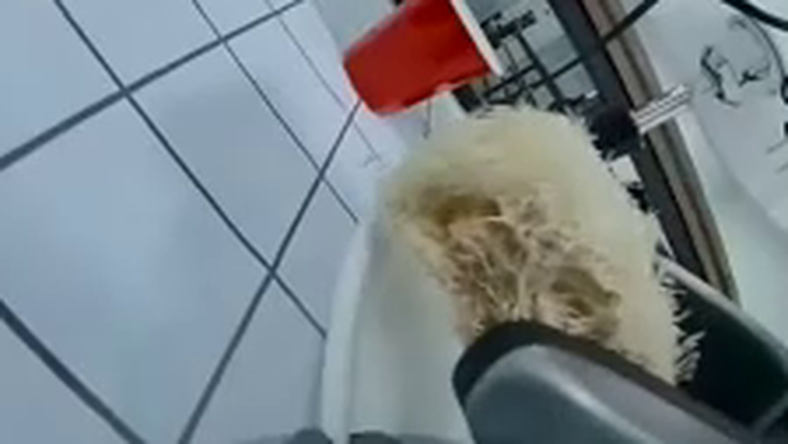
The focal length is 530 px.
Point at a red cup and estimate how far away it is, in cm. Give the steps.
Location: (425, 47)
Opposite edges: (389, 17), (440, 92)
Size in pixels = sqrt((440 - 389)^2 + (92 - 17)^2) = 91 px
Physical size: about 5.2 cm
Distance from the camera = focal length * physical size / size in pixels = 530 * 5.2 / 91 = 30.3 cm
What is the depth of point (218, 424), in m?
0.114
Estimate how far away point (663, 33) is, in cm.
32.7
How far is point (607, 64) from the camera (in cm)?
66.7
